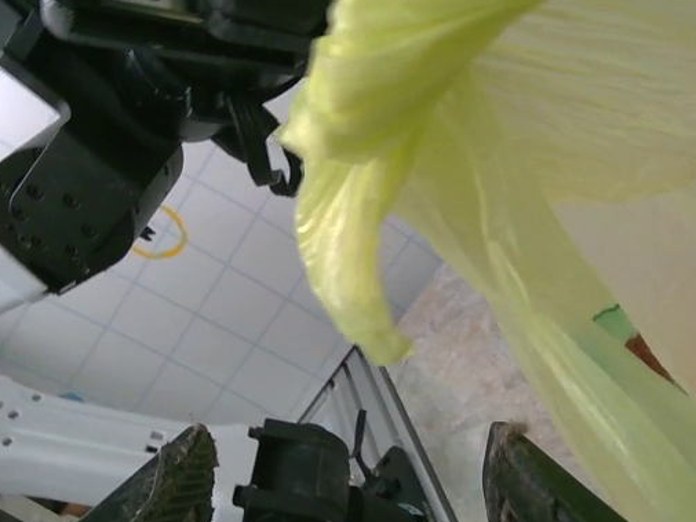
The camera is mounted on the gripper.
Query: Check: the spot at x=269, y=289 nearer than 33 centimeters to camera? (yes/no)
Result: No.
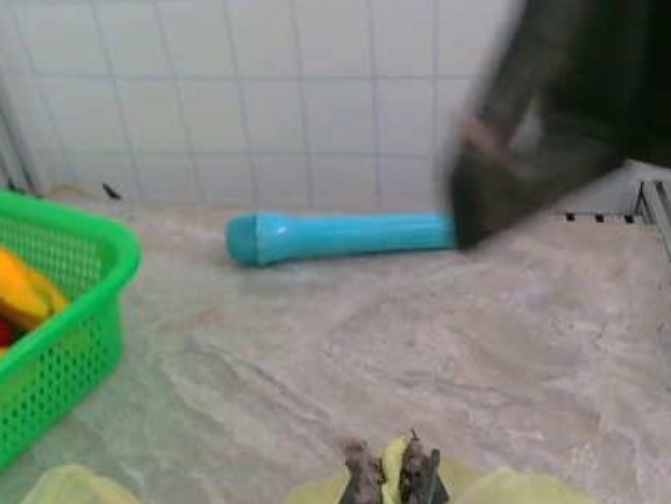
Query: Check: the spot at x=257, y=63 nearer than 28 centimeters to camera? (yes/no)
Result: No.
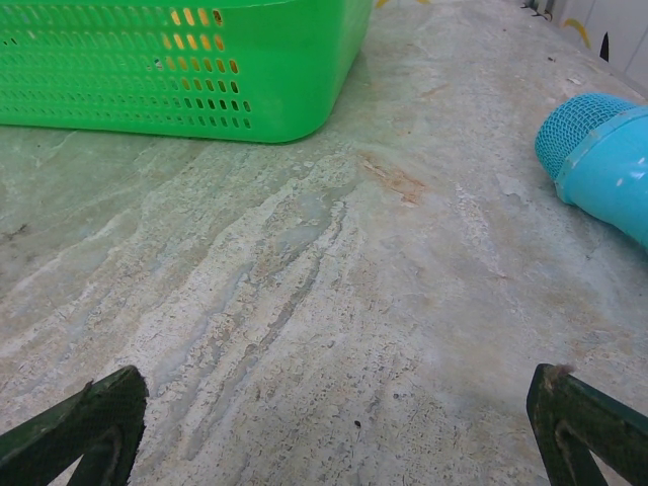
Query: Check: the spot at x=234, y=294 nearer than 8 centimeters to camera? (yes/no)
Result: No.
